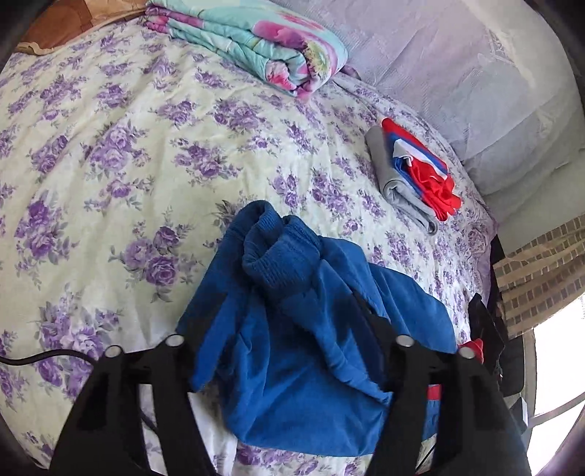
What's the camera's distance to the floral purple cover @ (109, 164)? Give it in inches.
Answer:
Approximately 4.9 inches.
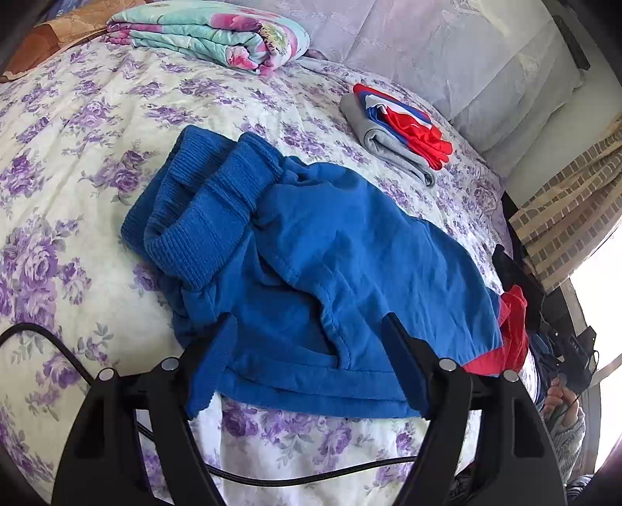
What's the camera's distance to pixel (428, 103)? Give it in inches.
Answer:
Approximately 25.2 inches.
